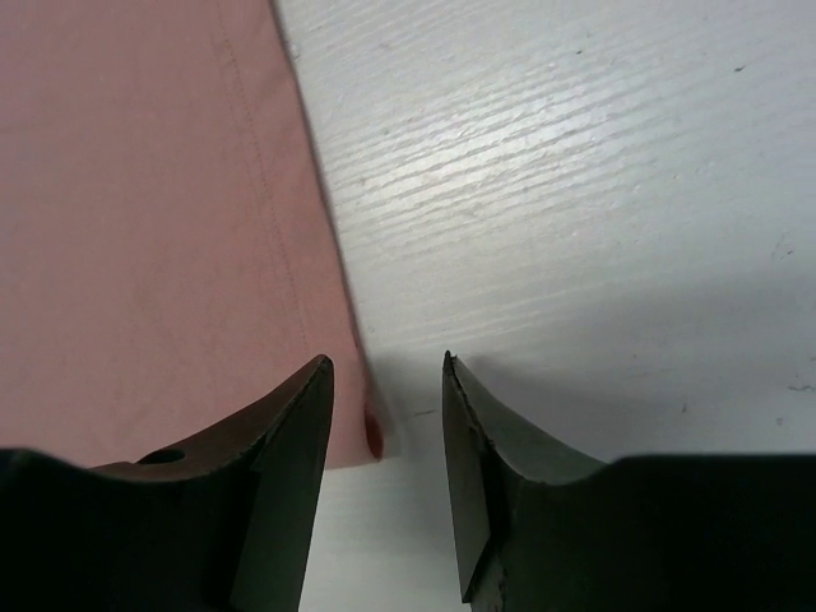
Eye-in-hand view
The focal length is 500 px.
In the approach direction, what's the distance between the fingertips and the pink cloth seen at (171, 274)? (in centimetres) Answer in JSON.
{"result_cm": 5.1}
Are you pointing at the pink cloth seen at (171, 274) closely enough that the miss is under 4 centimeters? Answer in JSON.
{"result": false}
